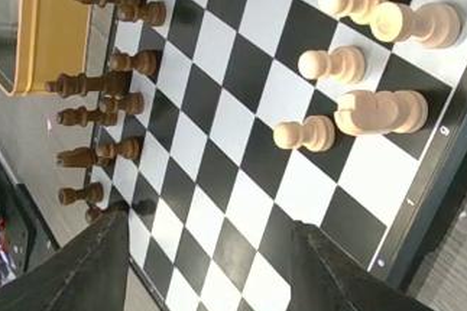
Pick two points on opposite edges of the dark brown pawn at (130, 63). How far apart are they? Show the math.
True span ≈ 3.0 cm
Edges: (110, 63), (158, 63)
Apparent span = 158 - 110 = 48 px
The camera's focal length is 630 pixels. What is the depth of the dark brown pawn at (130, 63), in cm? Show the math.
Distance = focal length * true span / apparent span = 630 * 3.0 / 48 = 39.4 cm
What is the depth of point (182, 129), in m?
0.379
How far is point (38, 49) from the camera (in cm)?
49.5
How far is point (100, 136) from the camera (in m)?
0.475
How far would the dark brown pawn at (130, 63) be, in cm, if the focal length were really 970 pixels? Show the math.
Distance = focal length * true span / apparent span = 970 * 3.0 / 48 = 60.6 cm
